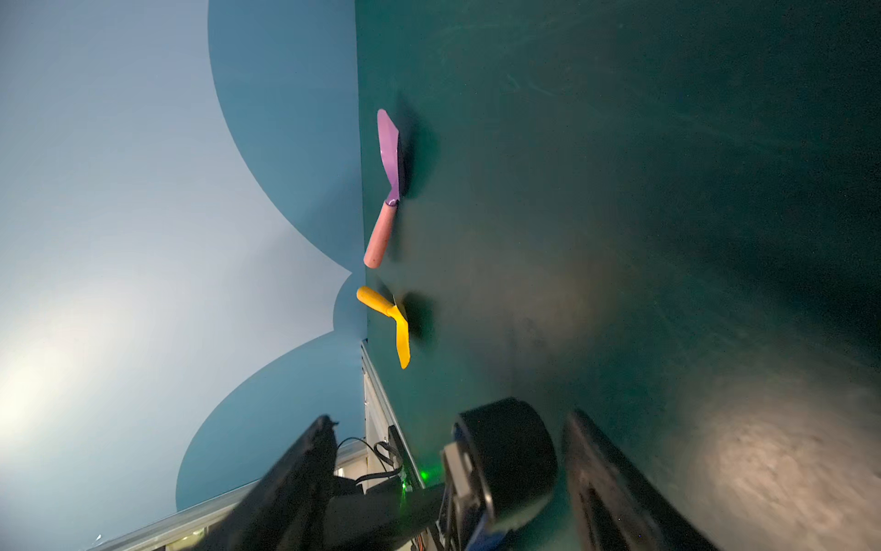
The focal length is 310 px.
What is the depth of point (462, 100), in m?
0.24
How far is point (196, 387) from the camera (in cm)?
57.1
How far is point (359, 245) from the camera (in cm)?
62.9
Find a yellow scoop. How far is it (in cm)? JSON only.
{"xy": [368, 295], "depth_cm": 48.7}
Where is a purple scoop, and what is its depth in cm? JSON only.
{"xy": [387, 129], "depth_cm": 33.7}
